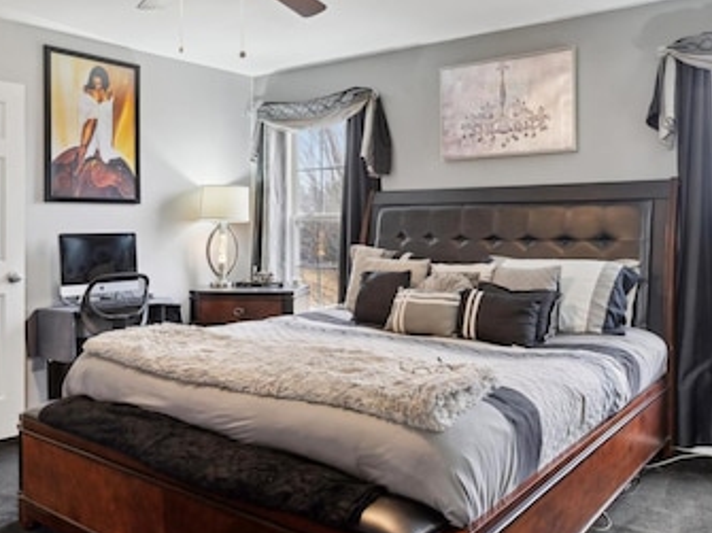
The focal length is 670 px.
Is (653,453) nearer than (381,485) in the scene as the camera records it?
No

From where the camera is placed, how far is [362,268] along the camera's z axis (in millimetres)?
4183

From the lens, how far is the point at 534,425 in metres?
2.11

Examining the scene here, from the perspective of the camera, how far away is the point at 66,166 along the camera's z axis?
4435 millimetres

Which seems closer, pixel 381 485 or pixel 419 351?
pixel 381 485

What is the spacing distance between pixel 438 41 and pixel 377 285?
6.27 feet

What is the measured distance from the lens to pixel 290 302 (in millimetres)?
4716

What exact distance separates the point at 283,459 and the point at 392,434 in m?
0.37

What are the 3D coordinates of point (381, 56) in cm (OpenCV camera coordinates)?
(19, -155, 486)

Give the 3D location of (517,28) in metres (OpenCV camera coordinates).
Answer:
(1.04, -1.53, 4.19)

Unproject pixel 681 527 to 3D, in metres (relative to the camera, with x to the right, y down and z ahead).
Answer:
(1.35, 1.08, 2.80)

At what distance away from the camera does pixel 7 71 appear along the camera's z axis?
4.14 metres

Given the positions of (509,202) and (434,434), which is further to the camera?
(509,202)

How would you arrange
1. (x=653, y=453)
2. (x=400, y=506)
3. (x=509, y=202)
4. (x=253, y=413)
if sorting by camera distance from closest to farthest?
(x=400, y=506) → (x=253, y=413) → (x=653, y=453) → (x=509, y=202)

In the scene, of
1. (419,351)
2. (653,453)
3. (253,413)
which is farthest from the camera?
(653,453)

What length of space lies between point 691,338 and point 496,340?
128 centimetres

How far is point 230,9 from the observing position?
154 inches

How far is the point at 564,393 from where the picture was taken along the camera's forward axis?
2.35 meters

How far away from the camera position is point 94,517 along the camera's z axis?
251 cm

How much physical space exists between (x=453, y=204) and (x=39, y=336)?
2.77m

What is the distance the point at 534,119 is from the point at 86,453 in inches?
122

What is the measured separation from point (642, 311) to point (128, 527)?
2757 millimetres

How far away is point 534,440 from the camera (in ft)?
6.88
